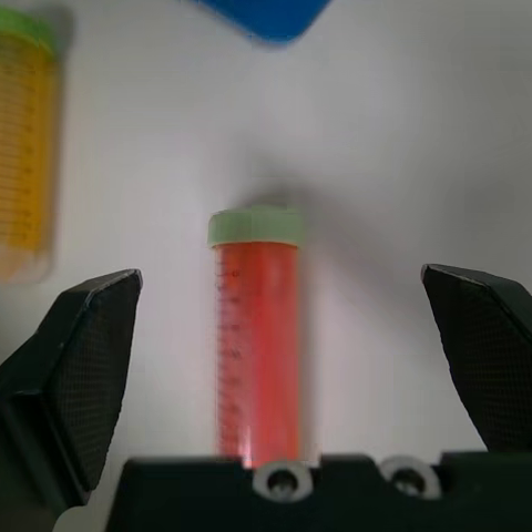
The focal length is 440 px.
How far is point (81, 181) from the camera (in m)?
0.191
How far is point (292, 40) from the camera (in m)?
0.180
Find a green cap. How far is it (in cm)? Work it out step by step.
Pixel: (255, 224)
Edges: (208, 226), (301, 225)
Size in the image = √((301 - 208)² + (226 - 225)²) = 93 px
Physical size ≈ 3.4 cm
Depth = focal length · physical size / size in the image = 440 · 3.4 / 93 = 16.1 cm
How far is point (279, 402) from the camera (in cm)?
15.3
